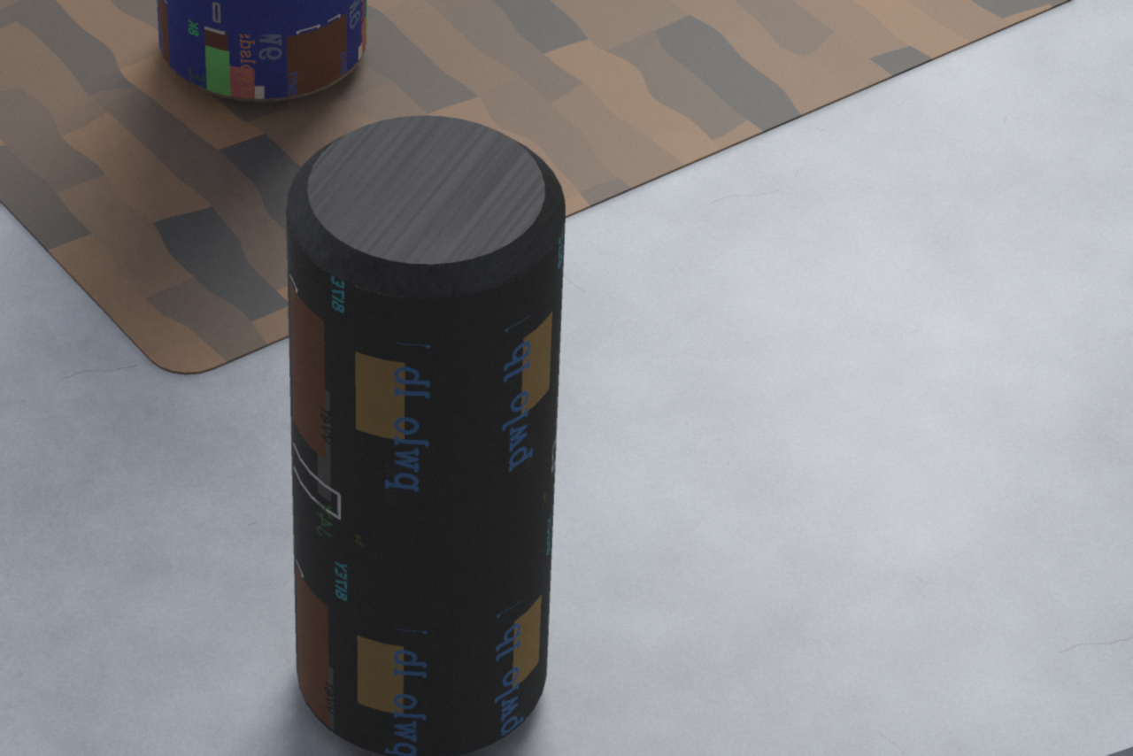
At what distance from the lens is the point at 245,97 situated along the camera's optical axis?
94.3 cm

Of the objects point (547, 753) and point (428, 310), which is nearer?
point (428, 310)

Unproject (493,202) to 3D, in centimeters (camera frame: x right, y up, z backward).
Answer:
(-1.4, 3.3, -71.1)

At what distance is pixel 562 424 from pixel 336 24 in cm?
13.6

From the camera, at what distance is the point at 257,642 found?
2.655 ft

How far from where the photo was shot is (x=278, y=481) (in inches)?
33.36

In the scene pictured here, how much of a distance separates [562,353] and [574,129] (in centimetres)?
8.5

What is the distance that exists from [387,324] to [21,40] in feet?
0.97

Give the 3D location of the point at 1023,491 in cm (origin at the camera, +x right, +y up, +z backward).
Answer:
(10.3, -2.6, -85.2)

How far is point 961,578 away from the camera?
83.1cm

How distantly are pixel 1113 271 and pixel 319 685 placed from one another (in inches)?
9.57

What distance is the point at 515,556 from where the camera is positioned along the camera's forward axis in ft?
2.47

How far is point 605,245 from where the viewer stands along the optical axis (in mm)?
913

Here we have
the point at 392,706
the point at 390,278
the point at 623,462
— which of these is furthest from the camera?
the point at 623,462

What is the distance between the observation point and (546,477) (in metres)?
0.75

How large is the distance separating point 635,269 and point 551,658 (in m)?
0.13

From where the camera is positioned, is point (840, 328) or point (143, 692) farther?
point (840, 328)

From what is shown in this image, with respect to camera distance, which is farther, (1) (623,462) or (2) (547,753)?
(1) (623,462)

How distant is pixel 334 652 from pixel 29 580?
8.8cm

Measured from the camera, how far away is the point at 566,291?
0.90m

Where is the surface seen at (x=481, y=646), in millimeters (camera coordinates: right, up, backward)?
(-17, -54, -762)

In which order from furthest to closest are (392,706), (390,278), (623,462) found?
(623,462), (392,706), (390,278)

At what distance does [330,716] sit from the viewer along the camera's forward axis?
0.78 meters
